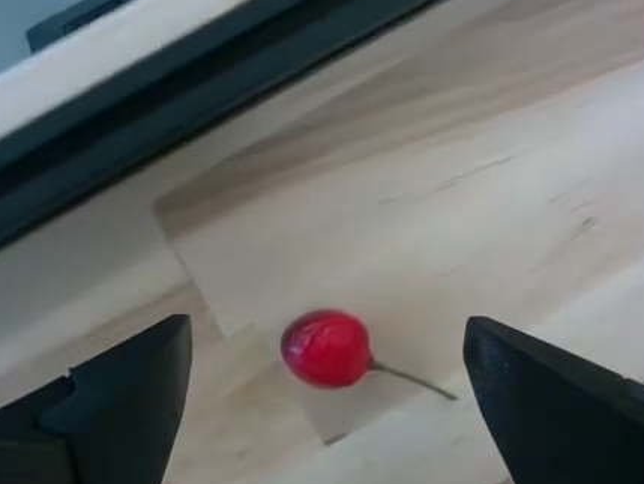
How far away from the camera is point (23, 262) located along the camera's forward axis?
0.432 feet

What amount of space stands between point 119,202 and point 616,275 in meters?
0.15

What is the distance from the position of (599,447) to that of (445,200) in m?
0.09

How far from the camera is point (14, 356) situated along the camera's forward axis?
0.13 m

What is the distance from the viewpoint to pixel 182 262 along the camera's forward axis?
0.14 meters

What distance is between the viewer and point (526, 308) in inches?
5.96

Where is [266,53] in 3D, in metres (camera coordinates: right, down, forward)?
(-0.014, -0.048, 0.125)

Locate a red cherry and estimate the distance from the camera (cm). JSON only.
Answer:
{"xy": [326, 349], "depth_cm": 12.4}

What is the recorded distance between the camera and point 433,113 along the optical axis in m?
0.15

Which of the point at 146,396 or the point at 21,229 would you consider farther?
the point at 21,229

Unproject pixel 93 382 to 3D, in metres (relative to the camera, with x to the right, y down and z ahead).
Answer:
(-0.034, 0.021, 0.069)

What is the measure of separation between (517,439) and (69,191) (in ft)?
0.37

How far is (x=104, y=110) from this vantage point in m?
0.12

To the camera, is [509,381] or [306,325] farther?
[306,325]

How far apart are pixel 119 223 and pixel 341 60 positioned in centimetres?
7.9

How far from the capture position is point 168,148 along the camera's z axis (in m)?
0.14

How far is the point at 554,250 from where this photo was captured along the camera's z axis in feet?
0.50

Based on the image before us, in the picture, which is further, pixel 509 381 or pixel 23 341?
pixel 23 341
